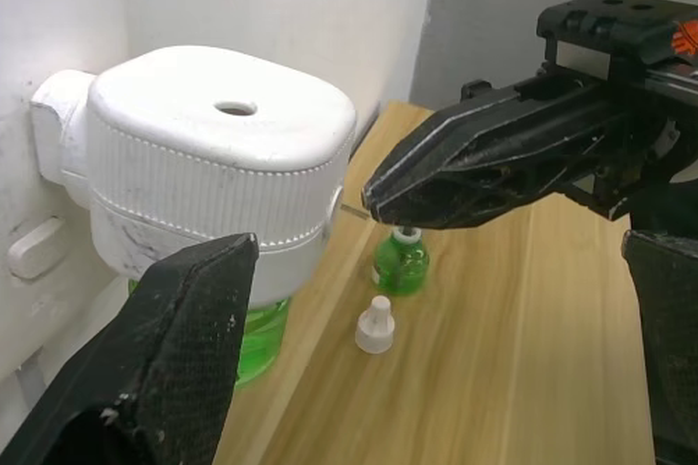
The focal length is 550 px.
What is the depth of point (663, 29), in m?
0.14
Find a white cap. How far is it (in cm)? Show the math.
Position in the image: (376, 322)
Edge pixels: (371, 352), (381, 297)
Size in pixels = √((381 - 371)² + (352 - 297)²) = 56 px
Real size ≈ 3.6 cm
Depth = focal length × real size / size in pixels = 550 × 3.6 / 56 = 35.4 cm
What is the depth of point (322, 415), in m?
0.31
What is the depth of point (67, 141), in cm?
12.8
